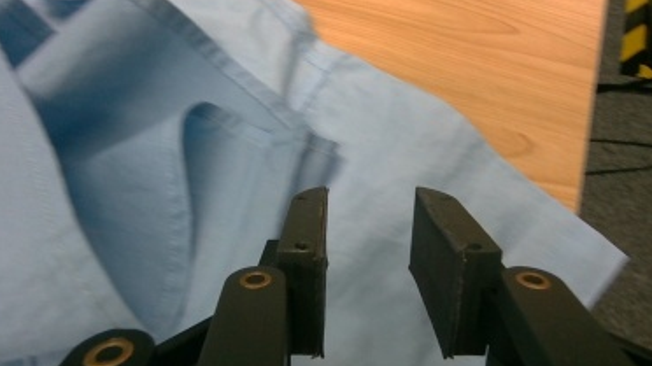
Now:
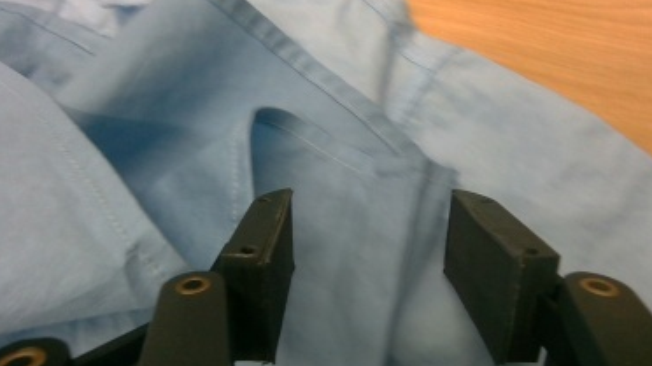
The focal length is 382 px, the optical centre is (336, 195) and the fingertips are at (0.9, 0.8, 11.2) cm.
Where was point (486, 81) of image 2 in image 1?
[368, 81]
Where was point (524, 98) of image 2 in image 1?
[397, 95]
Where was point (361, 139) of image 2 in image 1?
[265, 122]
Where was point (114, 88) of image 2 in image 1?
[58, 80]
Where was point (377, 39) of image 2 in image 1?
[283, 43]
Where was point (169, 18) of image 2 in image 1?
[106, 25]
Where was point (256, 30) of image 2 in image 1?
[181, 30]
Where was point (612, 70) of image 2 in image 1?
[461, 78]
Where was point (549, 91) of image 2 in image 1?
[415, 91]
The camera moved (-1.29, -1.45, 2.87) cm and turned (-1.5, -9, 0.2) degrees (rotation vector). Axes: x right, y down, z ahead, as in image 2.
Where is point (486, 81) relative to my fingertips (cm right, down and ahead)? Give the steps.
Same point in image 1: (368, 81)
Lens distortion: small
Without the rotation = (368, 81) rotated by (1.5, 9, -0.2) degrees = (430, 67)
Parallax in x = 430 - 486 = -56 px
Pixels from centre = 430 - 336 = 94 px
Depth = (focal length × move right - pixels from centre × move ahead) / parallax = (382 × (-1.29) - 94 × 2.87) / (-56) = (-492.78 - 269.78) / (-56) = -762.56 / (-56) = 13.6 cm
Right of the camera = (x - centre x) × depth / focal length = (486 - 336) × 13.6 / 382 = 5.3 cm
Down from the camera = (y - centre y) × depth / focal length = (81 - 195) × 13.6 / 382 = -4.1 cm
Offset = (right, down, depth) - fingertips = (5.3, -4.1, 13.6) - (0.9, 0.8, 11.2) = (4.4, -4.9, 2.4) cm
Would the fingertips close on that exact spot? no
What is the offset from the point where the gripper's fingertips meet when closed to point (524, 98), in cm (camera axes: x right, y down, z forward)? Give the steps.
Same point in image 1: (397, 95)
Lens distortion: small
Without the rotation = (397, 95) rotated by (1.5, 9, -0.2) degrees = (461, 80)
Parallax in x = 461 - 524 = -63 px
Pixels from centre = 461 - 336 = 125 px
Depth = (focal length × move right - pixels from centre × move ahead) / parallax = (382 × (-1.29) - 125 × 2.87) / (-63) = (-492.78 - 358.75) / (-63) = -851.53 / (-63) = 13.5 cm
Right of the camera = (x - centre x) × depth / focal length = (524 - 336) × 13.5 / 382 = 6.6 cm
Down from the camera = (y - centre y) × depth / focal length = (98 - 195) × 13.5 / 382 = -3.4 cm
Offset = (right, down, depth) - fingertips = (6.6, -3.4, 13.5) - (0.9, 0.8, 11.2) = (5.7, -4.2, 2.3) cm
Would the fingertips close on that exact spot? no
